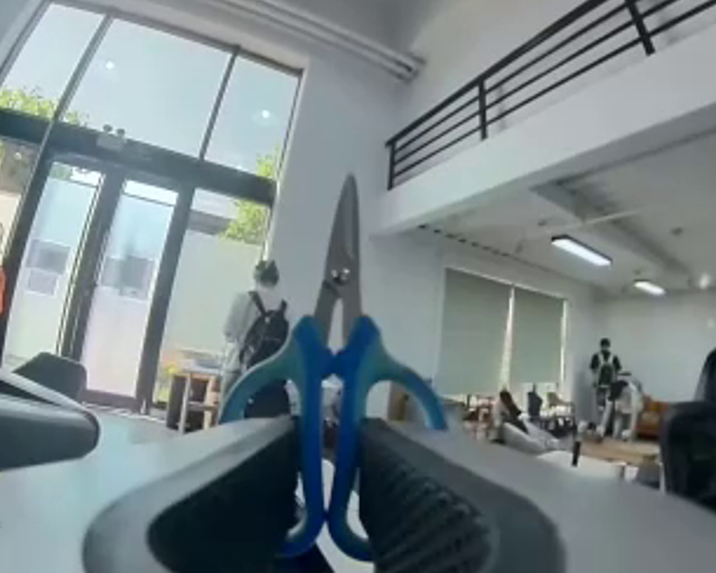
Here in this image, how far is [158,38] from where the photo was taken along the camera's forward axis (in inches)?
133.17

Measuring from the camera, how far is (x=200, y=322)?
3.610 m

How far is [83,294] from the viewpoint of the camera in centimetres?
301.0

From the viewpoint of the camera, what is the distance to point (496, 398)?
532.1 centimetres

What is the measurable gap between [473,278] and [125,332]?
4.556 metres

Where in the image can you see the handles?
(332, 419)

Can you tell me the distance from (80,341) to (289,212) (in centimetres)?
261.4

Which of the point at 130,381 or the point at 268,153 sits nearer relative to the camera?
the point at 130,381

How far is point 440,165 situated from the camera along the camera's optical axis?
3.258m

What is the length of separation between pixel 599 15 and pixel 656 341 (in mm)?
5328

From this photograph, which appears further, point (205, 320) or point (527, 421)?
point (527, 421)

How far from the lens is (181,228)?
11.578 feet

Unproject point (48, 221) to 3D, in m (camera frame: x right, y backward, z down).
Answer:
(-3.162, -2.831, -0.584)

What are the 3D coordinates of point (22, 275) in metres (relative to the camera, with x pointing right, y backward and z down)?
(-3.332, -2.690, -0.013)

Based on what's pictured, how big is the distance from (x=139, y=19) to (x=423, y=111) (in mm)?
3830

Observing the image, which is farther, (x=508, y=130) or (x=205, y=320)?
(x=205, y=320)

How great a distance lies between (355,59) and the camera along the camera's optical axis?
4.356 meters

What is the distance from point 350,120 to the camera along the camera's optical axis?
167.73 inches
